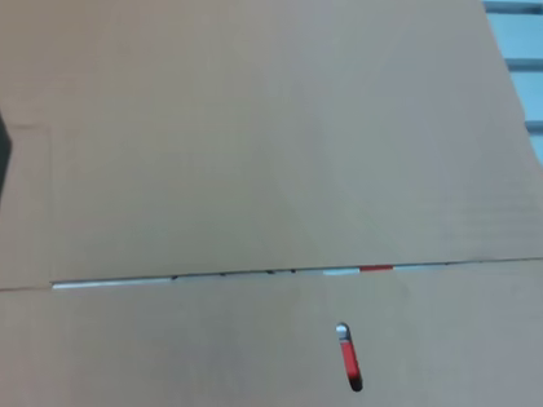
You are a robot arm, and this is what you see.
Prompt: How much farther than point <278, 372> is point <154, 135> from the camera?
a) 4.6 cm
b) 7.6 cm
Response: a) 4.6 cm

Prompt: How much farther than point <336, 398> is point <111, 36> from the camera?
a) 6.9 cm
b) 16.0 cm
c) 10.5 cm
Response: a) 6.9 cm

Prompt: How much farther than point <138, 333> is point <362, 185> from the camera?
a) 6.1 cm
b) 2.1 cm
c) 2.9 cm
d) 4.2 cm
Response: a) 6.1 cm

Prompt: How far is point <327, 240> from where the picture was taken?
a) 18.9 cm
b) 32.4 cm
Response: b) 32.4 cm

